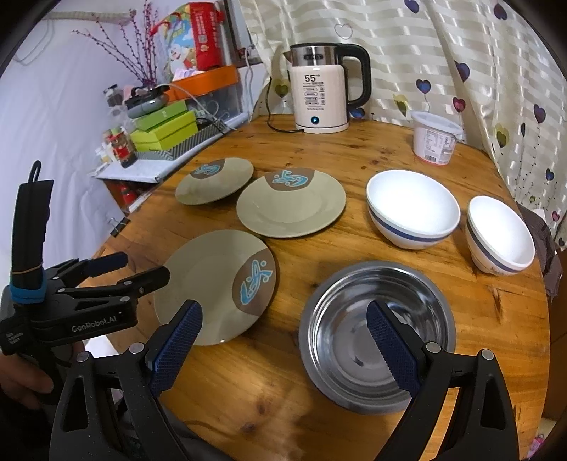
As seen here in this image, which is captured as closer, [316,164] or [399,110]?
[316,164]

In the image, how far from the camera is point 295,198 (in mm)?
309

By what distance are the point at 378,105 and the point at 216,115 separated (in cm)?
54.9

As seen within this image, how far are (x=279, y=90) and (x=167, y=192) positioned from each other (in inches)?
21.51

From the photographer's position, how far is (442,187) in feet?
0.68

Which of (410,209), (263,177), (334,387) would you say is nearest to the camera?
(334,387)

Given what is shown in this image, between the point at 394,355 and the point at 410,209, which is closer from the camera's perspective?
the point at 394,355

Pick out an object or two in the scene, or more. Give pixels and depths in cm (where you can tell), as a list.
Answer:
- blue band (403, 234)
- heart-print curtain (461, 53)
- steel bowl (358, 337): 17.5 cm
- white plastic tub (436, 142): 31.1 cm

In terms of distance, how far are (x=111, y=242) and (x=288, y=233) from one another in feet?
1.17

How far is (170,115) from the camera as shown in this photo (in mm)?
514

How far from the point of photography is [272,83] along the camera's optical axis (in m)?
0.60

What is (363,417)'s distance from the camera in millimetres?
126

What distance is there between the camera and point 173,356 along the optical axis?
0.240 ft

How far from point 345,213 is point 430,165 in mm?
251

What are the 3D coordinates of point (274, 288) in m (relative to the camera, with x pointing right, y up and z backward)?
(-0.009, -0.047, -0.211)

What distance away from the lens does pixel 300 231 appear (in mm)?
251

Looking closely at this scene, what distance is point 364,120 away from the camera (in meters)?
0.55

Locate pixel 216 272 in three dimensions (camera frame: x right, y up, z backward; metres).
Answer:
(-0.079, -0.037, -0.247)
